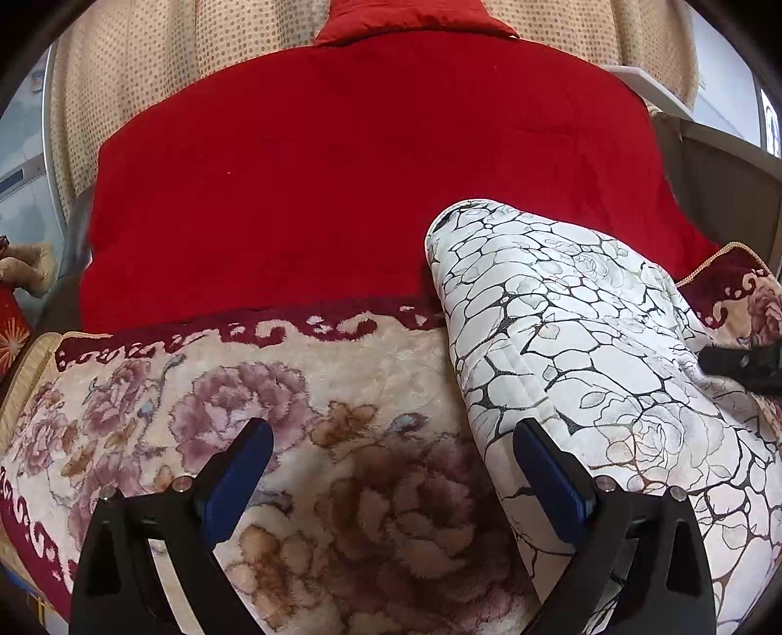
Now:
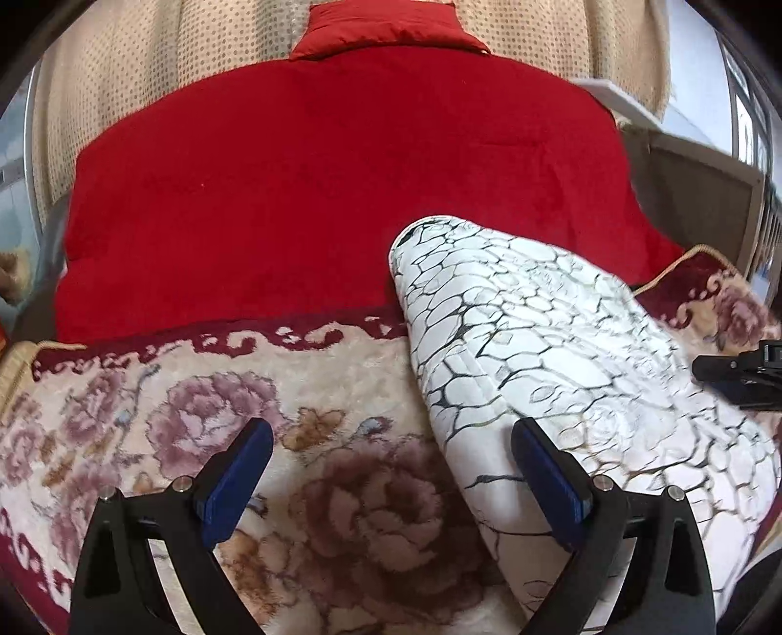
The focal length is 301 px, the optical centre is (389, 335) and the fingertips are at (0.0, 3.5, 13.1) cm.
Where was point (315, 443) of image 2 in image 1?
[345, 439]
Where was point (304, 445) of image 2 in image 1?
[334, 441]
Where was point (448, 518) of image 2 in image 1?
[480, 524]
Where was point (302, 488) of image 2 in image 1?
[330, 486]
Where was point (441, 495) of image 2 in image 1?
[474, 498]
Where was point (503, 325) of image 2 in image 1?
[549, 317]
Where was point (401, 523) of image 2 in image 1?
[432, 528]
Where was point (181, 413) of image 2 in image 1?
[205, 405]
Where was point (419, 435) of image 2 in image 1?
[454, 434]
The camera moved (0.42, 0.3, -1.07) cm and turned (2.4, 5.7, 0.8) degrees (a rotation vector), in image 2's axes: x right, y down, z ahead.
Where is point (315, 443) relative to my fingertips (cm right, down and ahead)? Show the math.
Match in image 1: (345, 439)
Lens distortion: too large to triangulate
Depth by eye ~ 19.6 cm
Right of the camera ~ -5.2 cm
Down from the camera ~ 7.6 cm
From the fingertips = (right, down, depth) - fingertips = (-5.2, 7.6, 19.6) - (0.0, 3.5, 13.1) = (-5.2, 4.1, 6.5) cm
Between the fingers? no
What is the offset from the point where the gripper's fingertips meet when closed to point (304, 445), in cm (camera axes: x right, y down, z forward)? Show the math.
Match in image 1: (334, 441)
Lens distortion: too large to triangulate
Depth by eye ~ 19.5 cm
Right of the camera ~ -5.9 cm
Down from the camera ~ 7.7 cm
From the fingertips = (right, down, depth) - fingertips = (-5.9, 7.7, 19.5) - (0.0, 3.5, 13.1) = (-5.9, 4.2, 6.4) cm
Between the fingers? no
